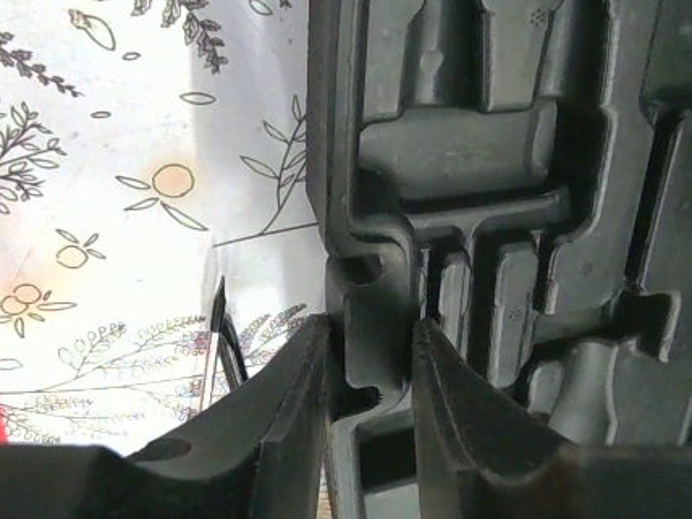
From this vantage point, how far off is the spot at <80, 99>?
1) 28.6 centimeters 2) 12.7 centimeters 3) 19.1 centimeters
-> 2)
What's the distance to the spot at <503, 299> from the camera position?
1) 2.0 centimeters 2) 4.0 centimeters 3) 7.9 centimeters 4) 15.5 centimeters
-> 4)
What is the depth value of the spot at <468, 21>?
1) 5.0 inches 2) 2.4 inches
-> 1)
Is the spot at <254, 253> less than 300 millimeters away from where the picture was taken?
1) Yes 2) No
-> 1)
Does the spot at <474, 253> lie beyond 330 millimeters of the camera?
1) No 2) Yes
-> 1)
